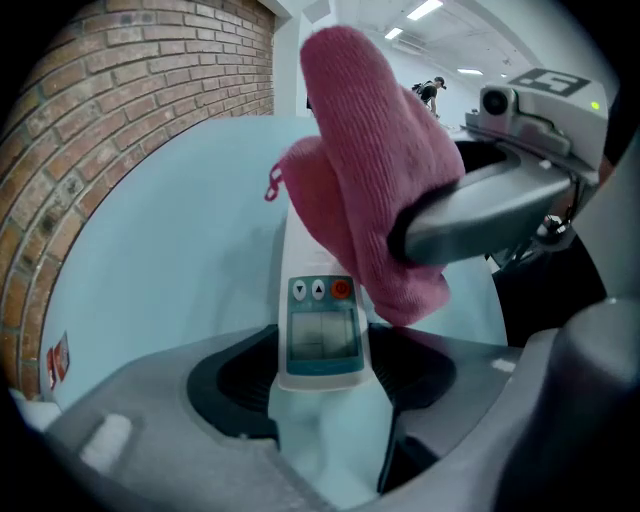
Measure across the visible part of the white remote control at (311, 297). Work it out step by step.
Real size ≈ 4.0 cm
Opposite edges: (279, 298), (360, 296)
Size in pixels = √((360 − 279)² + (298 − 296)²) = 81 px
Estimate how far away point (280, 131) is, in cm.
29.9
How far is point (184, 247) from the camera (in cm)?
11.9
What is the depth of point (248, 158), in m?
0.214
